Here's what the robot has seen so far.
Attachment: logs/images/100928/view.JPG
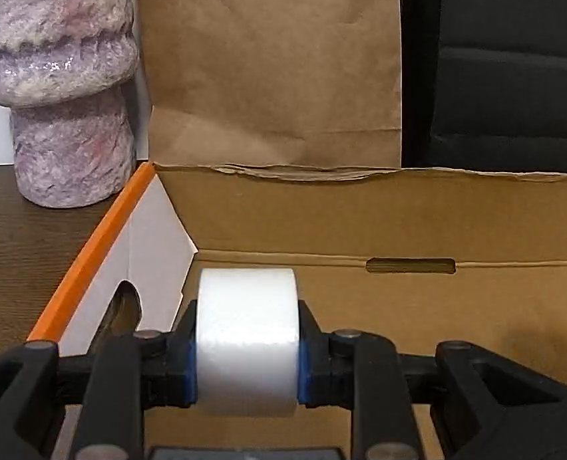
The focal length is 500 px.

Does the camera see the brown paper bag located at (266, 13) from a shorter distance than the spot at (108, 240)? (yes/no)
No
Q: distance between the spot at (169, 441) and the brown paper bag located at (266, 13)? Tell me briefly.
They're about 289 mm apart.
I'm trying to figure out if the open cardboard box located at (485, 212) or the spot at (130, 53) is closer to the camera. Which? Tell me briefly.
I'd say the open cardboard box located at (485, 212).
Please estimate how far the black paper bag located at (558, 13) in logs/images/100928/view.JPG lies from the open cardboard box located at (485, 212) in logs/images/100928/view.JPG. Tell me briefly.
That's roughly 159 mm.
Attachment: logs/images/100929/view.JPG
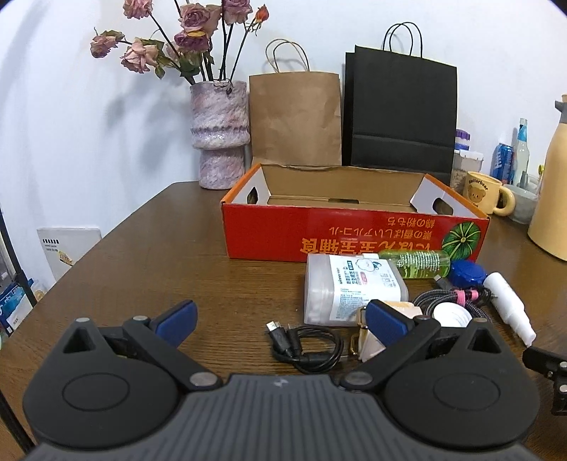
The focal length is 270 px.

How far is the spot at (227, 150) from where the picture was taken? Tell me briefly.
541 mm or so.
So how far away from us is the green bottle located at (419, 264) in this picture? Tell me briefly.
Roughly 258 mm from the viewpoint.
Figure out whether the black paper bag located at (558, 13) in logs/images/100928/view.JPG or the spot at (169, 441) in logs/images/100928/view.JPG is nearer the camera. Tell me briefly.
Closer: the spot at (169, 441) in logs/images/100928/view.JPG
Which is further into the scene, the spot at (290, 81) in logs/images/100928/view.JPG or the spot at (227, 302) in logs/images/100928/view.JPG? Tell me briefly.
The spot at (290, 81) in logs/images/100928/view.JPG is the farther one.
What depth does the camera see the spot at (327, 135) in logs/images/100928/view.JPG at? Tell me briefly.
About 376 mm from the camera.
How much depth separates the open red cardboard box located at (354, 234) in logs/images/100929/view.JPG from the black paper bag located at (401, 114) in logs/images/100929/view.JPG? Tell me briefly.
Estimated 199 mm.
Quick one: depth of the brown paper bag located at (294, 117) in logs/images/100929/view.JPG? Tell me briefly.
The depth is 542 mm.
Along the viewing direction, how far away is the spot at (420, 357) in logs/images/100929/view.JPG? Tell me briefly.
The spot at (420, 357) in logs/images/100929/view.JPG sits about 74 mm away.
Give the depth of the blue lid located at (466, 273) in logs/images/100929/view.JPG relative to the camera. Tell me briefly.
It's about 247 mm away.
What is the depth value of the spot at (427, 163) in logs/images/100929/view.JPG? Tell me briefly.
517 mm.
